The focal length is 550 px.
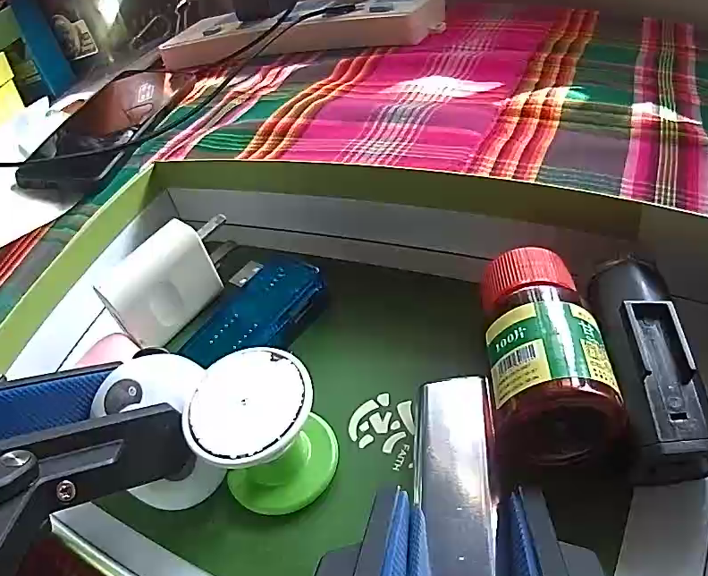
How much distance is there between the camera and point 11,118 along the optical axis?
51.2 cm

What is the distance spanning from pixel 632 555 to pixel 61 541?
0.142 m

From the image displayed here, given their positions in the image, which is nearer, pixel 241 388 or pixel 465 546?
pixel 465 546

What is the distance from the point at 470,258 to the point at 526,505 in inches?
3.95

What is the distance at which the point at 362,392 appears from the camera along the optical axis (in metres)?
0.163

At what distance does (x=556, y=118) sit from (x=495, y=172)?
0.061 m

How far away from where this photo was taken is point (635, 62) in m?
0.307

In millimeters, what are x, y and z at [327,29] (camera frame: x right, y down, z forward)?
(-27, -200, 394)

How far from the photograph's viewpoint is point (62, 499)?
0.340ft

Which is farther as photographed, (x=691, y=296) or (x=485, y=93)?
(x=485, y=93)

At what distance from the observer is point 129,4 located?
0.549 meters

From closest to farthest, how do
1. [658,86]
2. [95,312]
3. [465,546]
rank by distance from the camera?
[465,546] → [95,312] → [658,86]

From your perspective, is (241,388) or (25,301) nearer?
(241,388)

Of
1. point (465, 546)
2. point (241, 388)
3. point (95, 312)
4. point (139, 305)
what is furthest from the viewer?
point (95, 312)

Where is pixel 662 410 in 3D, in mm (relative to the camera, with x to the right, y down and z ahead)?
(72, 28, 112)

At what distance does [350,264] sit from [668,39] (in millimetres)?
317

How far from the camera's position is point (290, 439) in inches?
4.74

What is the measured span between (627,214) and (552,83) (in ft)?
0.591

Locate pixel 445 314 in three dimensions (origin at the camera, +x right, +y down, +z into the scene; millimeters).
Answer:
(30, 9, 178)

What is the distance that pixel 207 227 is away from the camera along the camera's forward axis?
0.221m

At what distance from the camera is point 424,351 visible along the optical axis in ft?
0.555

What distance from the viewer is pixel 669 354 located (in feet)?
0.401

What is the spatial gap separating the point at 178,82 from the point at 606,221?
14.52 inches
